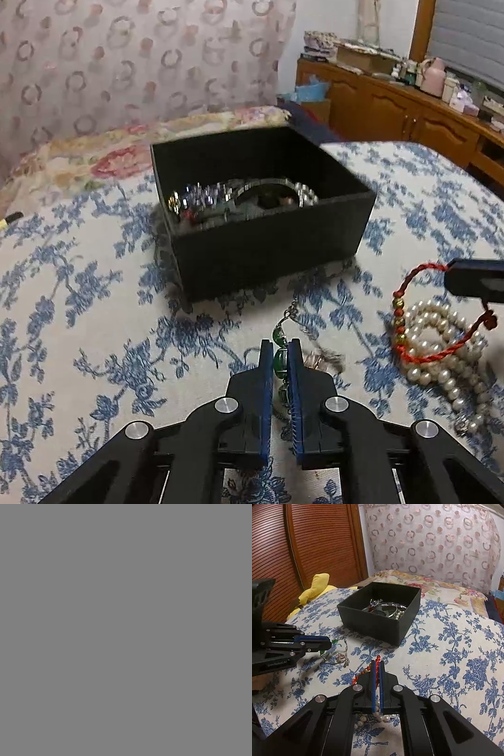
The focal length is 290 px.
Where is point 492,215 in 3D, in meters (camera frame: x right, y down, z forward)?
(0.301, -0.055, 0.272)

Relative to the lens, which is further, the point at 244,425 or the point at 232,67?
the point at 232,67

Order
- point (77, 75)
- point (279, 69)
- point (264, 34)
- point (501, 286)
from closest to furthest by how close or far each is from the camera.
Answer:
point (501, 286) → point (77, 75) → point (264, 34) → point (279, 69)

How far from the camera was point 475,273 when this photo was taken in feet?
0.383

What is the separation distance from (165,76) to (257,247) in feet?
6.520

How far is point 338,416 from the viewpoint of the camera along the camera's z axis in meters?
0.068

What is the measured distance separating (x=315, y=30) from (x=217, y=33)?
790 mm

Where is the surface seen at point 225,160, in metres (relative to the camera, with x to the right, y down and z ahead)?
(-0.025, -0.081, 0.249)

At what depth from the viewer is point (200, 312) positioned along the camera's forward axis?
0.561ft

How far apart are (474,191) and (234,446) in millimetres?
425

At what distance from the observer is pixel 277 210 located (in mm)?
149

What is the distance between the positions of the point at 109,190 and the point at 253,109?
1287 mm

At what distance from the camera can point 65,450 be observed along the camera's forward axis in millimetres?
103

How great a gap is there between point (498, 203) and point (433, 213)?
0.165m

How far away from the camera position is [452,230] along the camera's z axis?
241 mm

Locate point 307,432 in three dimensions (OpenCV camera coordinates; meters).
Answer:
(0.014, 0.049, 0.067)

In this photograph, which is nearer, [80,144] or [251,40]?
[80,144]

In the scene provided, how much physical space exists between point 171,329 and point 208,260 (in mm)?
48

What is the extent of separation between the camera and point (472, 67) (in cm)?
107.8

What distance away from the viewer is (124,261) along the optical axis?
0.662ft

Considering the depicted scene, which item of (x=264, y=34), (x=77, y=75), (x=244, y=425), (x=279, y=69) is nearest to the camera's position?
(x=244, y=425)

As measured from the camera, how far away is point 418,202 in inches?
10.68
